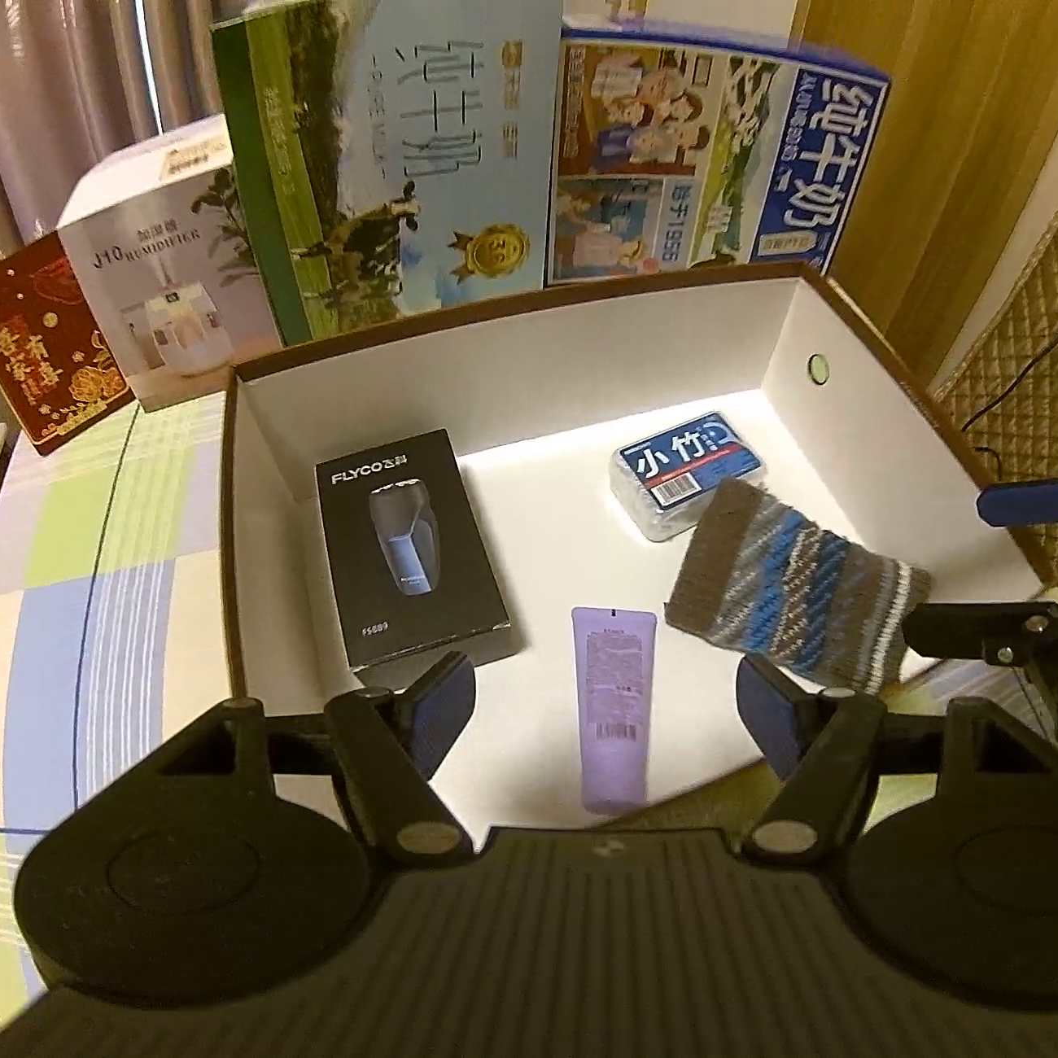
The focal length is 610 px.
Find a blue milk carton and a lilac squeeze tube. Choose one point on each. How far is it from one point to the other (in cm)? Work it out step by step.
Blue milk carton: pixel (722, 155), depth ≈ 41.4 cm
Lilac squeeze tube: pixel (614, 692), depth ≈ 28.5 cm
Gap in the image plane ≈ 38.2 cm
Depth gap = 41.4 - 28.5 = 12.9 cm
Total distance = √(gap in the image plane² + depth gap²) = √(38.2² + 12.9²) = 40.3 cm
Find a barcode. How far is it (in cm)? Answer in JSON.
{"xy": [674, 490], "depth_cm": 34.5}
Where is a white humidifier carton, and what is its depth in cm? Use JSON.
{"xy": [160, 269], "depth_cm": 29.5}
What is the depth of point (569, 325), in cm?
32.4
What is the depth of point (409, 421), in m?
0.333
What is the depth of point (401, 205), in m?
0.341
